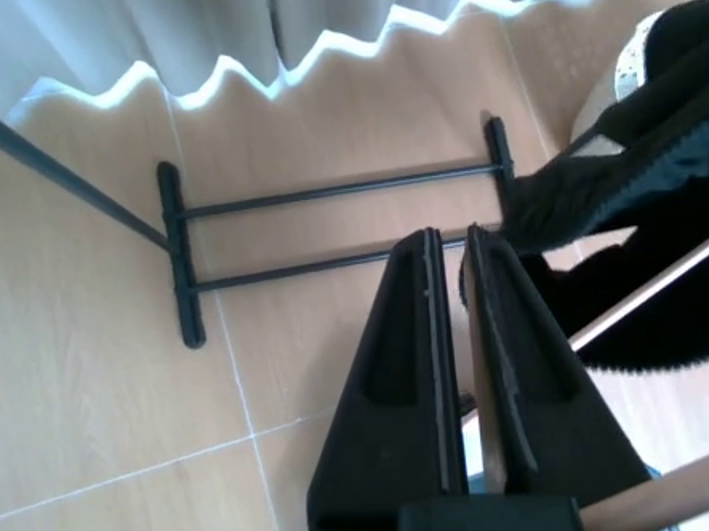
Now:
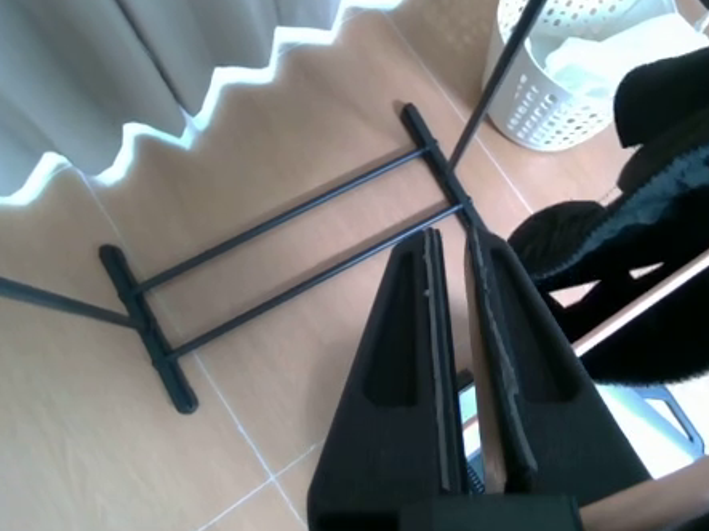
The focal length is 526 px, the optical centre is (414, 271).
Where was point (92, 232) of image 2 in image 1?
[157, 147]
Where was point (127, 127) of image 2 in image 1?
[221, 59]
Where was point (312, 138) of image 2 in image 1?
[393, 122]
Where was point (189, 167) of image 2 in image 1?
[268, 115]
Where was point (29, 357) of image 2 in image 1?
[63, 246]
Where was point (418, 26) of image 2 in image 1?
[529, 43]
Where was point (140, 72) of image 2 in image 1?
[253, 10]
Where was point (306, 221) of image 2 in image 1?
[362, 201]
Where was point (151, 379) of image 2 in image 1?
[168, 304]
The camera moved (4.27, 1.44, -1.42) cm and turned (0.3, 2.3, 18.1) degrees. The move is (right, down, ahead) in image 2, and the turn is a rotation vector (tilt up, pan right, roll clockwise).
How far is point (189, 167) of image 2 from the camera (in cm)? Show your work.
In image 1: (268, 115)
Lens distortion: small
With the camera's turn undone = (268, 115) rotated by (-0.3, -2.3, -18.1) degrees = (204, 173)
Shift in x = 204 - 189 = 15 px
Pixels from centre = 204 - 414 = -210 px
Depth = (focal length * move right - pixels from centre * move ahead) / shift = (526 * 4.27 - (-210) * (-1.42)) / 15 = (2246.02 - 298.2) / 15 = 1947.82 / 15 = 129.9 cm
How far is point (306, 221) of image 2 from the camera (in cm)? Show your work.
In image 1: (362, 201)
Lens distortion: small
With the camera's turn undone = (362, 201) rotated by (-0.3, -2.3, -18.1) degrees = (322, 226)
Shift in x = 322 - 306 = 16 px
Pixels from centre = 322 - 414 = -92 px
Depth = (focal length * move right - pixels from centre * move ahead) / shift = (526 * 4.27 - (-92) * (-1.42)) / 16 = (2246.02 - 130.64) / 16 = 2115.38 / 16 = 132.2 cm
